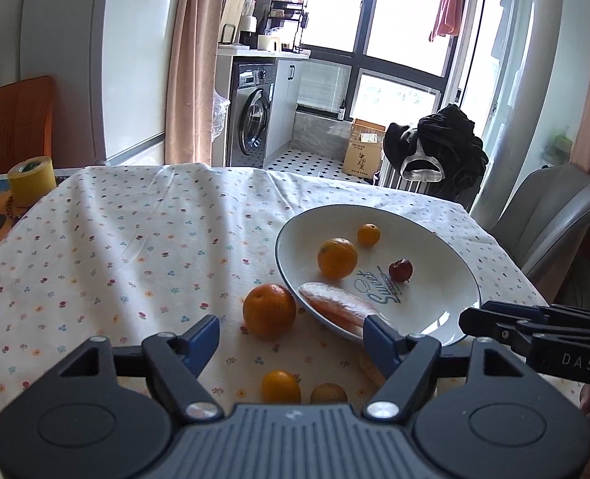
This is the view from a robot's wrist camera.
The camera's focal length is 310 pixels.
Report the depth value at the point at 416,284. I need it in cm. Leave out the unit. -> 31.1
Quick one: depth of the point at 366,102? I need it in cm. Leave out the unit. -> 259.0
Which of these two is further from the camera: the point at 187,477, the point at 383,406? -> point at 383,406
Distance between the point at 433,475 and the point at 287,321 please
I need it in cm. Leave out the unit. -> 19.0
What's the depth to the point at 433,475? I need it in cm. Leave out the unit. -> 3.7
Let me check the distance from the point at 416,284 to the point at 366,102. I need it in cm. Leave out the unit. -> 267.9
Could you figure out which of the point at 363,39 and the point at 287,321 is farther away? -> point at 363,39
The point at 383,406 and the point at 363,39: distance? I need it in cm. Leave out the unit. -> 286.7
